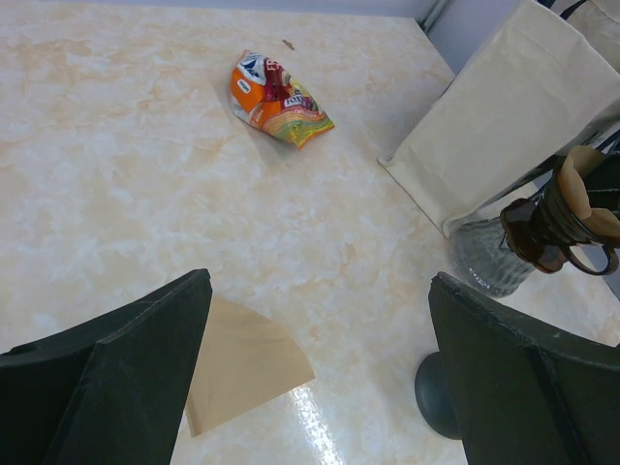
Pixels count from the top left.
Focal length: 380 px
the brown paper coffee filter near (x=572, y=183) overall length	56mm
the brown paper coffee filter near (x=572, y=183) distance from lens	358mm
